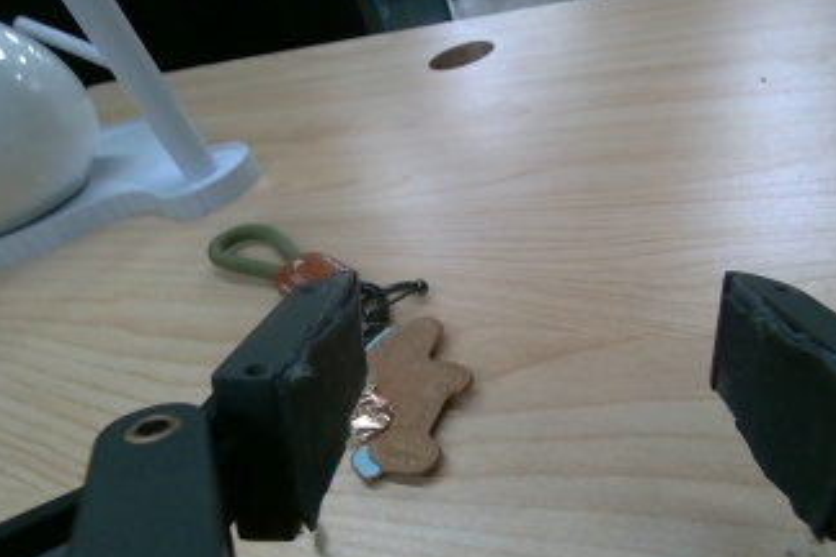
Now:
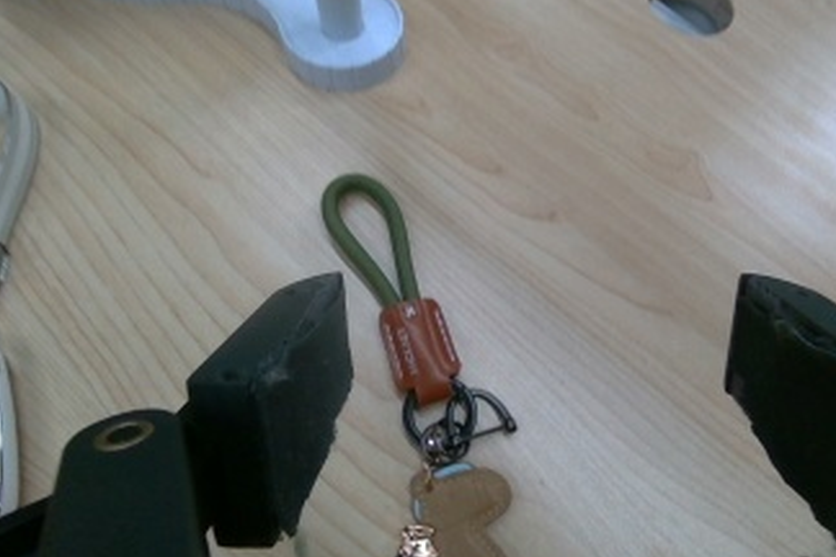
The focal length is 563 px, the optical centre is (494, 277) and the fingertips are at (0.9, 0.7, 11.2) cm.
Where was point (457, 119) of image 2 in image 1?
[313, 176]
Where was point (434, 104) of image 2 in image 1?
[291, 180]
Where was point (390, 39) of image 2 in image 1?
[239, 158]
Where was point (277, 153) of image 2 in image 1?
[172, 261]
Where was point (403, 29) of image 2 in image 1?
[249, 151]
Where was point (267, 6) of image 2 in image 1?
[142, 189]
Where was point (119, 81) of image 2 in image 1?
[36, 291]
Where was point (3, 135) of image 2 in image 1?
out of view
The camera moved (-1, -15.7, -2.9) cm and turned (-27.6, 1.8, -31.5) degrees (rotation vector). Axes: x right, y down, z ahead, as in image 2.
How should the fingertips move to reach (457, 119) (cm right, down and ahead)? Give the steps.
In image 1: (313, 176)
Lens distortion: small
Corrected for the turn = (313, 176) rotated by (27.6, -1.8, 31.5) degrees = (431, -271)
Disparity in y = -271 - 119 = -390 px
Pixels from centre = -271 - 277 = -548 px
Depth = (focal length * move down - pixels from centre * move ahead) / disparity = (563 * (-15.7) - (-548) * (-2.9)) / (-390) = (-8839.1 - 1589.2) / (-390) = -10428.3 / (-390) = 26.7 cm
Right of the camera = (x - centre x) * depth / focal length = (457 - 494) * 26.7 / 563 = -1.8 cm
Down from the camera = (y - centre y) * depth / focal length = (119 - 277) * 26.7 / 563 = -7.5 cm
Offset = (right, down, depth) - fingertips = (-1.8, -7.5, 26.7) - (0.9, 0.7, 11.2) = (-2.7, -8.2, 15.5) cm
Would the fingertips close on that exact spot? no
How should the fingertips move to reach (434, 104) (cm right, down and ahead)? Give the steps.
In image 1: (291, 180)
Lens distortion: small
Corrected for the turn = (291, 180) rotated by (27.6, -1.8, 31.5) degrees = (403, -283)
Disparity in y = -283 - 104 = -387 px
Pixels from centre = -283 - 277 = -560 px
Depth = (focal length * move down - pixels from centre * move ahead) / disparity = (563 * (-15.7) - (-560) * (-2.9)) / (-387) = (-8839.1 - 1624) / (-387) = -10463.1 / (-387) = 27.0 cm
Right of the camera = (x - centre x) * depth / focal length = (434 - 494) * 27.0 / 563 = -2.9 cm
Down from the camera = (y - centre y) * depth / focal length = (104 - 277) * 27.0 / 563 = -8.3 cm
Offset = (right, down, depth) - fingertips = (-2.9, -8.3, 27.0) - (0.9, 0.7, 11.2) = (-3.8, -9.0, 15.8) cm
Would the fingertips close on that exact spot? no
